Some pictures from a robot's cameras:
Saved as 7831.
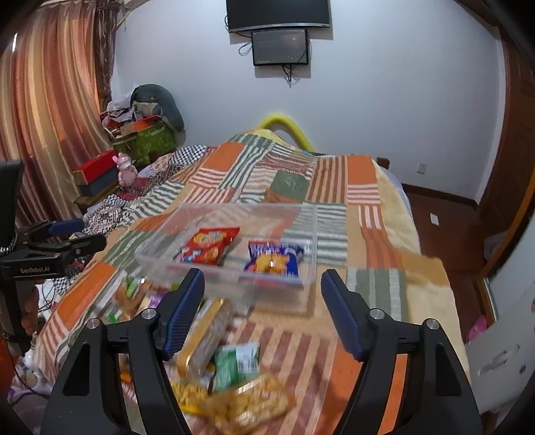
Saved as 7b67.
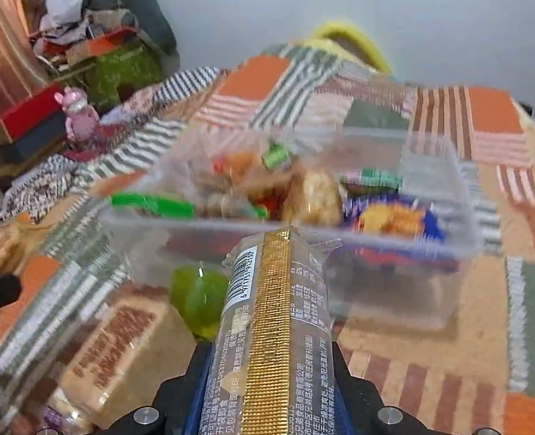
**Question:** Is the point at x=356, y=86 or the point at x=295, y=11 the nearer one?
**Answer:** The point at x=356, y=86.

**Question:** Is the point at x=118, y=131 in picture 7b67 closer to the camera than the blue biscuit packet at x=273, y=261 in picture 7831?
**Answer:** No.

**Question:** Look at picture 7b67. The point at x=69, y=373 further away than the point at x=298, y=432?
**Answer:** Yes.

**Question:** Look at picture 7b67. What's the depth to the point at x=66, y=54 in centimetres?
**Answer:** 136.3 centimetres.

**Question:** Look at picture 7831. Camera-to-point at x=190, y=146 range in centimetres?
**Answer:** 176.1 centimetres.

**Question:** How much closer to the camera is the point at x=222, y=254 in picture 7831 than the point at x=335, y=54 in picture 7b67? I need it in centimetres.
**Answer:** 45.1 centimetres.

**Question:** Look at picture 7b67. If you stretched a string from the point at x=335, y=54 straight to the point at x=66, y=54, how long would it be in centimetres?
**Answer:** 139.5 centimetres.

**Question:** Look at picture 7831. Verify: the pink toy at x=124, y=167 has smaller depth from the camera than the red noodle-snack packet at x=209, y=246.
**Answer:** No.

